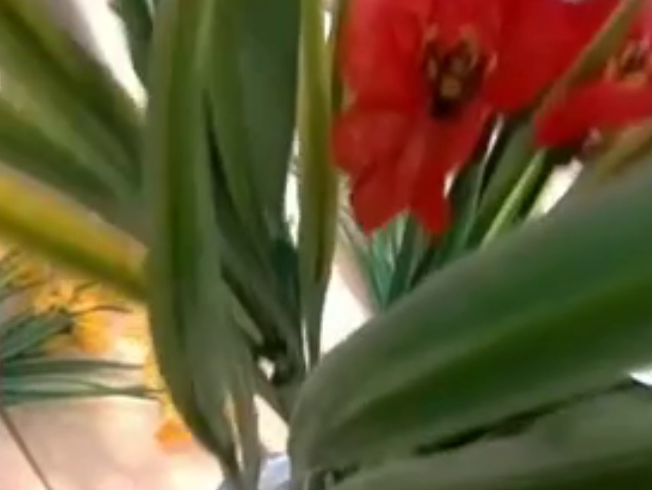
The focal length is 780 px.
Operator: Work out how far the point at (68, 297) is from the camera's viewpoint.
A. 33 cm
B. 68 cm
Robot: A
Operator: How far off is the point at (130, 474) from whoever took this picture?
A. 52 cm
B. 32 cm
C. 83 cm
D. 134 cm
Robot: B
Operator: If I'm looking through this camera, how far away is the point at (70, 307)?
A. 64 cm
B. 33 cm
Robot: B
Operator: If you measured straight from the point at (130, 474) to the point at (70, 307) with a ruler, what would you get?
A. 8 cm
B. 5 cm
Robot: A
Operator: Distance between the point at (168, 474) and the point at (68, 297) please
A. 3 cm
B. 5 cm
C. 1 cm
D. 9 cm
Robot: D
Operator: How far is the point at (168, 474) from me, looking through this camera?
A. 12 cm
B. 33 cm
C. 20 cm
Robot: B
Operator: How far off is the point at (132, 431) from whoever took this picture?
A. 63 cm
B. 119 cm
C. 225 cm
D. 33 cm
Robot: D
